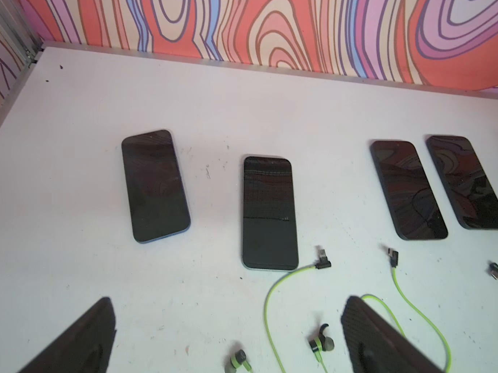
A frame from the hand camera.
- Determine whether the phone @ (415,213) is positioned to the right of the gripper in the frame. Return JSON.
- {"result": true}
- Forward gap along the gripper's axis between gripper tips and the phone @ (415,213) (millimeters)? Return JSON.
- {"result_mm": 219}
